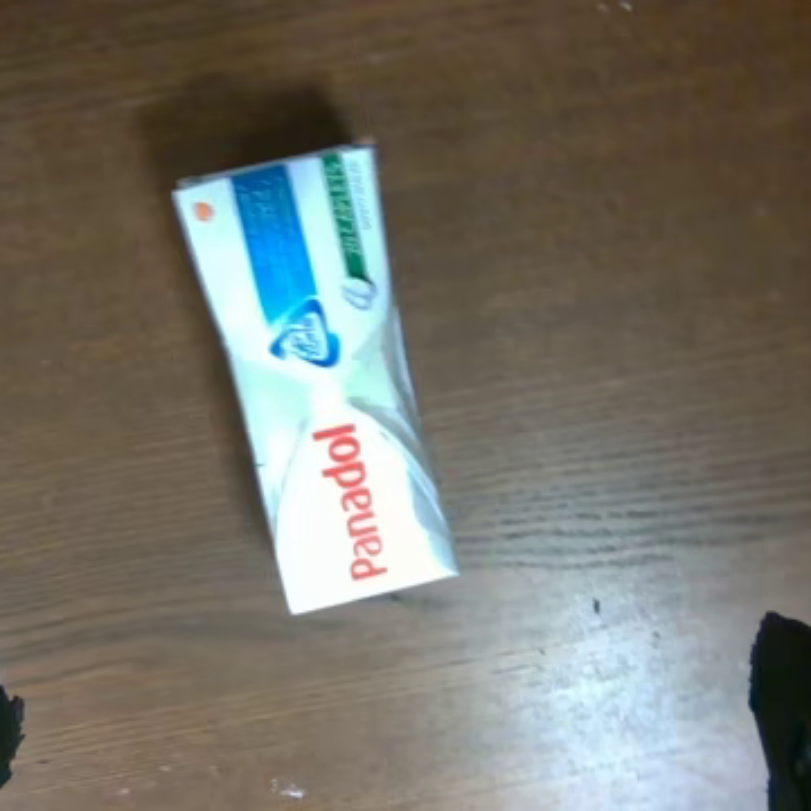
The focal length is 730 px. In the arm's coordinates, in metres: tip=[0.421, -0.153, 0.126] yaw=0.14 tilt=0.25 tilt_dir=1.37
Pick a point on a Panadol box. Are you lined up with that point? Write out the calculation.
Panadol box: pixel (314, 442)
Where the gripper would land: (314, 463)
Offset right in the picture ≈ 0.000 m
Offset up in the picture ≈ 0.006 m
Picture right, in the arm's axes = (cos(yaw), sin(yaw)) = (cos(0.14), sin(0.14)) = (0.990, 0.140)
Picture up, in the arm's axes = (-sin(yaw), cos(yaw)) = (-0.140, 0.990)
Move = offset right · picture right + offset up · picture up = 0.000 · (0.990, 0.140) + 0.006 · (-0.140, 0.990) = (-0.001, 0.006) m
Target = tip + move = (0.421, -0.153) + (-0.001, 0.006) = (0.420, -0.147) m
Distance to move = √((-0.001)² + 0.006²) = 0.006 m
Lined up (within 0.02 m)? 0.006 < 0.02, so yes
